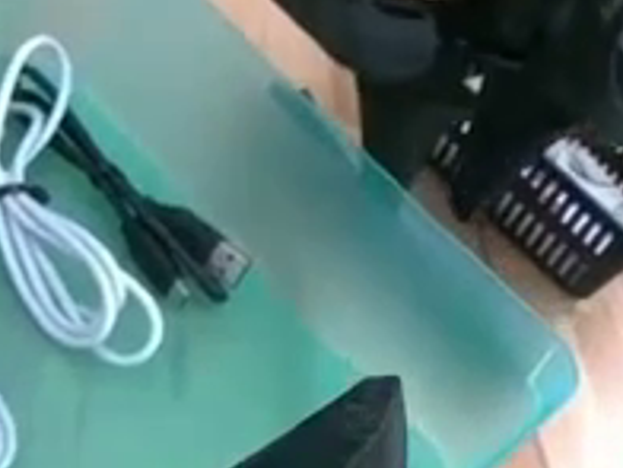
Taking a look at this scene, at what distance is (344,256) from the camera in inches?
15.38

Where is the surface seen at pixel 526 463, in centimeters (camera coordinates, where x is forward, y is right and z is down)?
(39.1, 8.2, 8.8)

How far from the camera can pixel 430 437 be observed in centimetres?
38.2

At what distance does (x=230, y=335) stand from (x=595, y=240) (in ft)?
0.600

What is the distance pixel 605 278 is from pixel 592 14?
163 mm

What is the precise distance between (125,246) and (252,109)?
2.61 inches

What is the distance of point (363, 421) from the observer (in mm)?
94

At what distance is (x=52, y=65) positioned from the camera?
39.4cm

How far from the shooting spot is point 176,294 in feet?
1.231

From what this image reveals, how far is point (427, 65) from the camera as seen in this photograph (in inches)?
13.73

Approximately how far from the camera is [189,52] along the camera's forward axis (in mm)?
404

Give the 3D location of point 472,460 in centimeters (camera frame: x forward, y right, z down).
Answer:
(37.4, 5.9, 8.2)

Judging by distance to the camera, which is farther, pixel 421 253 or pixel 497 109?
pixel 497 109

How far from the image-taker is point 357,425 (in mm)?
93

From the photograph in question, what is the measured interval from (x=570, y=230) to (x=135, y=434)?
0.227m

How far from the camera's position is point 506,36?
0.361 meters

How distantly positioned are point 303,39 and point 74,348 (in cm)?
24.7

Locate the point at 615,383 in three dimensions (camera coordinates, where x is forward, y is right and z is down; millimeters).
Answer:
(449, 135, 67)

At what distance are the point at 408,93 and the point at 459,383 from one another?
10.6 centimetres
